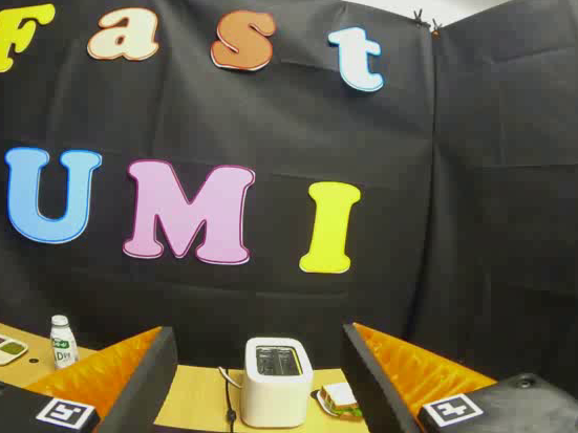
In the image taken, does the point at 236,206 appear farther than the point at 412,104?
No

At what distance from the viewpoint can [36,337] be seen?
770mm

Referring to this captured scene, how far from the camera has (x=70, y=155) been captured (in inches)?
33.60

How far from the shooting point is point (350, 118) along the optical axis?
108.1cm

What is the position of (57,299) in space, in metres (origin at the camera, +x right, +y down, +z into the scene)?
(-0.715, 0.323, 0.852)

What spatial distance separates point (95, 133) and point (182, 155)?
0.952 feet

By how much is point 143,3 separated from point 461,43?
49.78 inches

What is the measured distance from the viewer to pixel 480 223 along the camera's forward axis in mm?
974

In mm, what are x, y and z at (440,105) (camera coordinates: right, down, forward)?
(610, -478, 1172)

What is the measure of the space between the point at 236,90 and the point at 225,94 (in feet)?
0.14

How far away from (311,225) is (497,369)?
0.81 metres

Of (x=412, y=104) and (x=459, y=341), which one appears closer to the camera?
(x=459, y=341)

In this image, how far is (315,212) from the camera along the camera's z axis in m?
1.05

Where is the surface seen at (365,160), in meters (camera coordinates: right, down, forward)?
(0.259, -0.206, 1.093)

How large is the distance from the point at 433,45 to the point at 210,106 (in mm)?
1032

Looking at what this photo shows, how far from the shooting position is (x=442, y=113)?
116.3cm

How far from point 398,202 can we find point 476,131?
1.345 feet

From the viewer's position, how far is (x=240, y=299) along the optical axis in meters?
0.99

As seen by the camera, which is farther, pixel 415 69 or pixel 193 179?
pixel 415 69

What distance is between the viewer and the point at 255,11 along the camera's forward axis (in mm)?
1019

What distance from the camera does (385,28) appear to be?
45.10 inches
